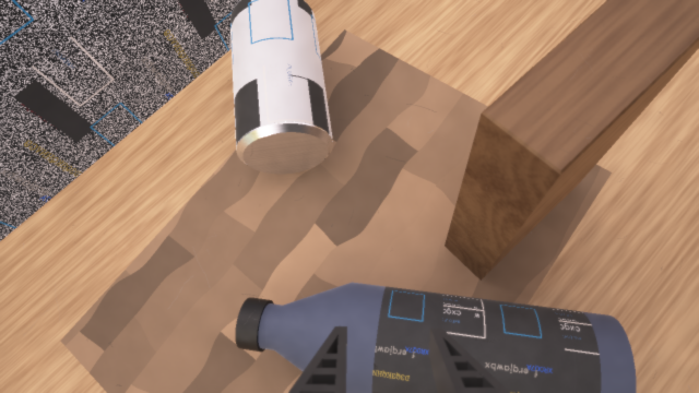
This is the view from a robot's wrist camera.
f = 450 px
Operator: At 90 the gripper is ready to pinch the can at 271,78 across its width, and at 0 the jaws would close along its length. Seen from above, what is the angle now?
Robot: 81°
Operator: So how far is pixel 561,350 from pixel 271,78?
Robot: 22.8 cm
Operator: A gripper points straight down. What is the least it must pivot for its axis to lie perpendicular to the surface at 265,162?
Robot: 90°
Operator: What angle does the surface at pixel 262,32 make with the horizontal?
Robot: 2°
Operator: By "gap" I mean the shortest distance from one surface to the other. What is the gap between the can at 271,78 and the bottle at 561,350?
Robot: 9.3 cm
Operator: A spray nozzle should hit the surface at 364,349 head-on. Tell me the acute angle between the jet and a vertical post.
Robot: 11°
